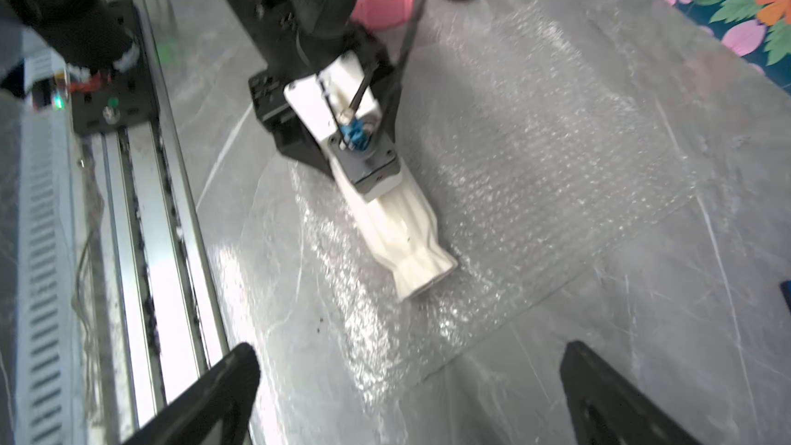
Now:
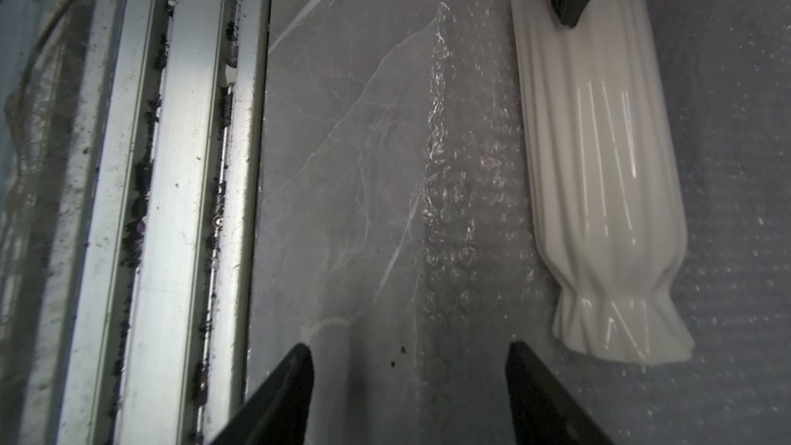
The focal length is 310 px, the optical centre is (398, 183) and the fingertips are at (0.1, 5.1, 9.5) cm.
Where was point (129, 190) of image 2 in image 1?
[144, 315]
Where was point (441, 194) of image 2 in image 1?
[316, 234]
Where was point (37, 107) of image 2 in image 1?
[86, 296]
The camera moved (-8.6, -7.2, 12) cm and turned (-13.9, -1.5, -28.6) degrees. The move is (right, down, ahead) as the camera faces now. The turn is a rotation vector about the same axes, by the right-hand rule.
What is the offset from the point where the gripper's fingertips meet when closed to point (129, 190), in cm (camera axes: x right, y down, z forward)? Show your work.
Match in image 1: (144, 315)
Lens distortion: small, but non-square pixels can throw off triangulation
Estimated depth ≈ 13.6 cm
Right of the camera = (x - centre x) · depth / focal length = (129 - 398) · 13.6 / 310 = -11.8 cm
Down from the camera = (y - centre y) · depth / focal length = (190 - 183) · 13.6 / 310 = 0.3 cm
From the fingertips = (right, down, depth) - fingertips = (-11.8, 0.3, 13.6) - (0.1, 5.1, 9.5) = (-11.9, -4.8, 4.1) cm
Is that point where the fingertips would close? no
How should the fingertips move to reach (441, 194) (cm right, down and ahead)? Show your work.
Match in image 1: (316, 234)
Lens distortion: small
Without the rotation = (316, 234) rotated by (13.9, 1.5, 28.6) degrees = (328, 118)
Shift in x = 328 - 441 = -113 px
Pixels from centre = 328 - 398 = -70 px
Depth = (focal length · move right - pixels from centre · move ahead) / shift = (310 · (-8.6) - (-70) · 12) / (-113) = (-2666 - (-840)) / (-113) = -1826 / (-113) = 16.2 cm
Right of the camera = (x - centre x) · depth / focal length = (441 - 398) · 16.2 / 310 = 2.2 cm
Down from the camera = (y - centre y) · depth / focal length = (194 - 183) · 16.2 / 310 = 0.6 cm
From the fingertips = (right, down, depth) - fingertips = (2.2, 0.6, 16.2) - (0.1, 5.1, 9.5) = (2.1, -4.5, 6.7) cm
Is that point where the fingertips would close? no
